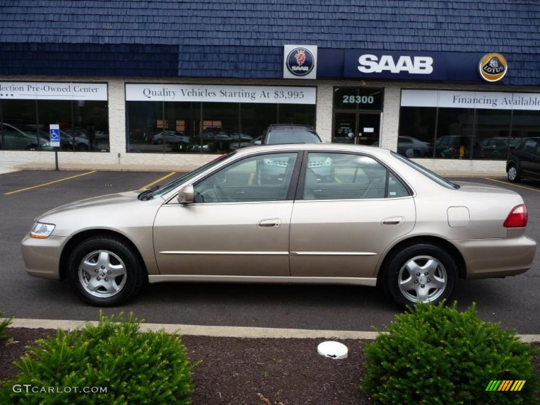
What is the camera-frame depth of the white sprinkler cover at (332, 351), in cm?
350.8
